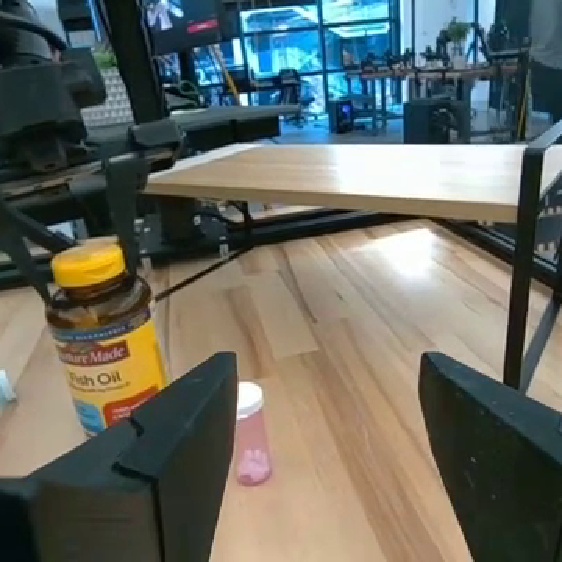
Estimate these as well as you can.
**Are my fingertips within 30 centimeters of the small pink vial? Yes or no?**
yes

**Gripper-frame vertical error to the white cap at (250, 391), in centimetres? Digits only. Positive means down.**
10.9

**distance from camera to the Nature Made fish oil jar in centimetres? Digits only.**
31.0

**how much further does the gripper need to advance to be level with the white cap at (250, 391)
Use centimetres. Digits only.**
16.2

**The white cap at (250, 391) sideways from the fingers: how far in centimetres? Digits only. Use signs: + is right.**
-3.2

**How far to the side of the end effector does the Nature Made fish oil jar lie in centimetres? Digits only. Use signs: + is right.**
-12.4

